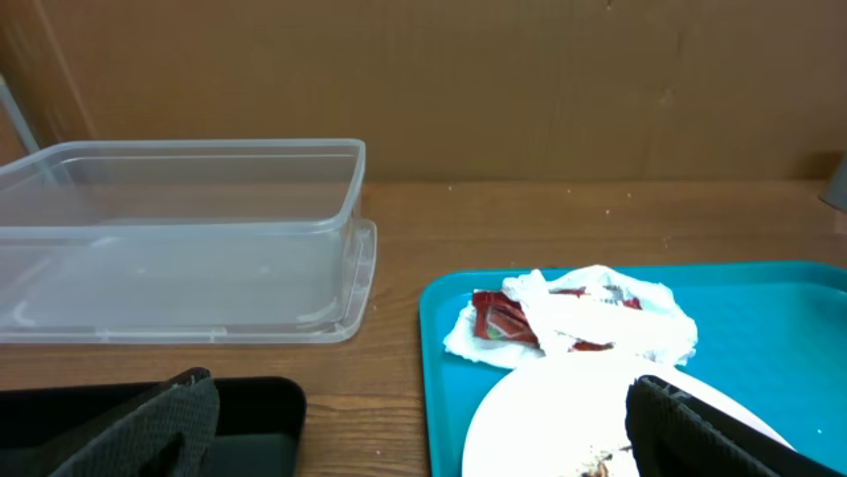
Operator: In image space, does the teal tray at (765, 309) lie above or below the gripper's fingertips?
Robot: Above.
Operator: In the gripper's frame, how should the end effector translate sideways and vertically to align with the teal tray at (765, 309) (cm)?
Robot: 30 centimetres right; 14 centimetres down.
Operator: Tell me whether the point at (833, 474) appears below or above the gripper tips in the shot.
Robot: Below.
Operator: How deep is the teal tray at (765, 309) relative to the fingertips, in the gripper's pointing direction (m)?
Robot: Roughly 0.24 metres.
